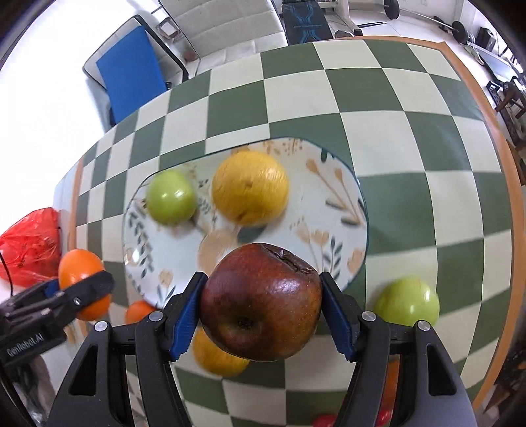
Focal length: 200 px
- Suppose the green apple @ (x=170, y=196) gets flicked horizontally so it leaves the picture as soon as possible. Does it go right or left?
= left
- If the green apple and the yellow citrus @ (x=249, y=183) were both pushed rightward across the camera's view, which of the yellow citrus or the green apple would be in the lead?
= the yellow citrus
